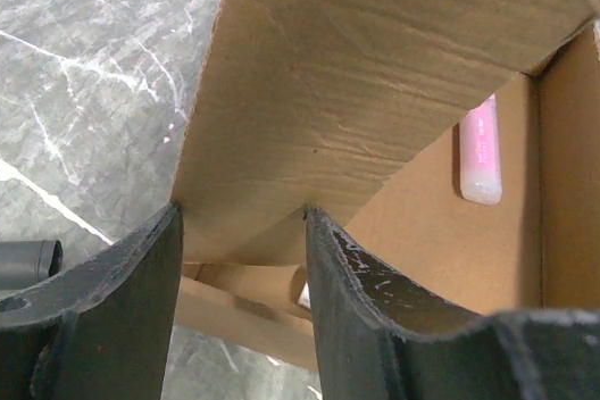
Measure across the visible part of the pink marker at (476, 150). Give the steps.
Real size ≈ 2.3 cm
Edges: (459, 150), (498, 150)
Size in the image = 498 - 459 = 39 px
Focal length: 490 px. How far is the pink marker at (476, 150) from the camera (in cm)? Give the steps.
Depth = focal length · real size / size in the image = 490 · 2.3 / 39 = 28.9 cm
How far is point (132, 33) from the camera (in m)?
0.347
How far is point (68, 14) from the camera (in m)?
0.352
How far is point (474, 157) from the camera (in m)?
0.298
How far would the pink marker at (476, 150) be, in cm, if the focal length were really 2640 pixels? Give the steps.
Depth = focal length · real size / size in the image = 2640 · 2.3 / 39 = 155.7 cm
